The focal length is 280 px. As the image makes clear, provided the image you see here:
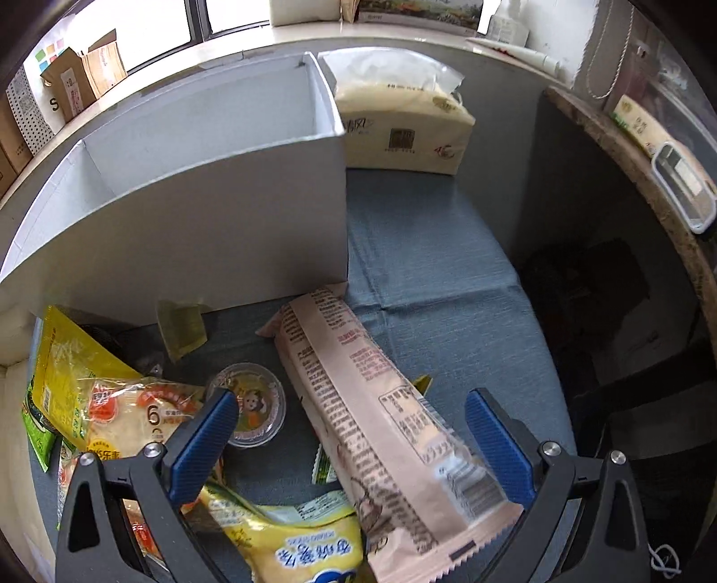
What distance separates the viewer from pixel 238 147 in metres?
0.246

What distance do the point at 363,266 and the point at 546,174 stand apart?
55.4cm

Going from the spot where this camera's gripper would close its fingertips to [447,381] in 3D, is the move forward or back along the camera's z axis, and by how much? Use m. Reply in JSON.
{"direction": "forward", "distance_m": 0.036}

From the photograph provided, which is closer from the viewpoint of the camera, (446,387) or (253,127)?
(446,387)

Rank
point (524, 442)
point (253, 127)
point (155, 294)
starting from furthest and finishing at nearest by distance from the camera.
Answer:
point (253, 127)
point (155, 294)
point (524, 442)

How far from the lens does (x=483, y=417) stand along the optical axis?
3.64 inches

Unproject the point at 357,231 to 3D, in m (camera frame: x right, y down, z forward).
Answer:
(0.003, -0.064, 0.217)

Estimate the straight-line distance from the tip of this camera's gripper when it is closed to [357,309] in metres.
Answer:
0.067

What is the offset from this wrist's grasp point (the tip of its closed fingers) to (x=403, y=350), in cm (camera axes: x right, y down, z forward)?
(3.3, -0.9, 4.5)

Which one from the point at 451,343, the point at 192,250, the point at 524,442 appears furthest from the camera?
the point at 451,343

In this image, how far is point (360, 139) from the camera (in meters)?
0.216

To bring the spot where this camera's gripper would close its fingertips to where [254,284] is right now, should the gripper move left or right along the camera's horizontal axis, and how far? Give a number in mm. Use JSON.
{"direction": "left", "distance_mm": 60}

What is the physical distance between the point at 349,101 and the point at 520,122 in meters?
0.357

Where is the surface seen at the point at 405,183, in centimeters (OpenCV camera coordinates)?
(5.1, -12.5, 24.6)

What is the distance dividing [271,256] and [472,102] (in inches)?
15.61

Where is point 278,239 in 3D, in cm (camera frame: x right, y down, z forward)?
(-3.7, -3.5, 13.0)

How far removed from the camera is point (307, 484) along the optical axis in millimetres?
139

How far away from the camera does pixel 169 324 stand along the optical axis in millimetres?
152

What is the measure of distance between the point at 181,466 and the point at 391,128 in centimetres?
26.7

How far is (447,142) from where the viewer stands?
21.2 cm

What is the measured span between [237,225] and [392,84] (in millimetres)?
208

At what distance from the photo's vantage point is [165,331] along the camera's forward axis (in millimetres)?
146

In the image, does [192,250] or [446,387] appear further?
[446,387]

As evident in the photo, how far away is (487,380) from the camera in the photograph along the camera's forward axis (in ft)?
0.546

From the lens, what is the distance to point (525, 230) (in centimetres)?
63.2

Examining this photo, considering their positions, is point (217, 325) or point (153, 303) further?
point (217, 325)

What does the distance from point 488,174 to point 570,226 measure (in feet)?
1.543
